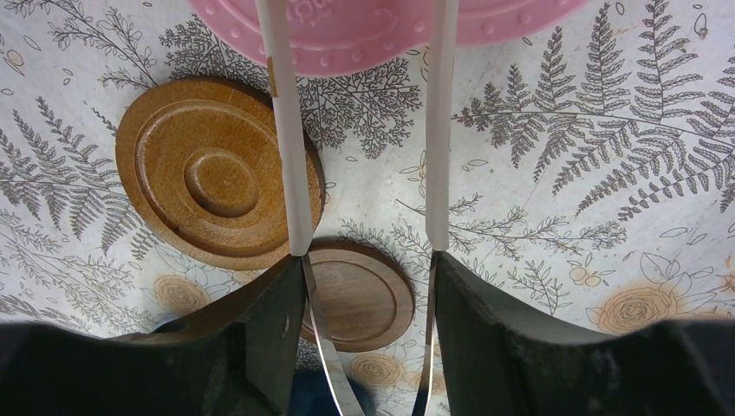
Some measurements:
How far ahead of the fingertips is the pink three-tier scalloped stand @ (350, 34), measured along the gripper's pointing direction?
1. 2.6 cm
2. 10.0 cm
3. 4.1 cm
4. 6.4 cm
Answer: 4
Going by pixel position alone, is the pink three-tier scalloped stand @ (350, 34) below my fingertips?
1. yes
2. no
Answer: 2
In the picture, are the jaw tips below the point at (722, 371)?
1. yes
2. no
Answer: 2
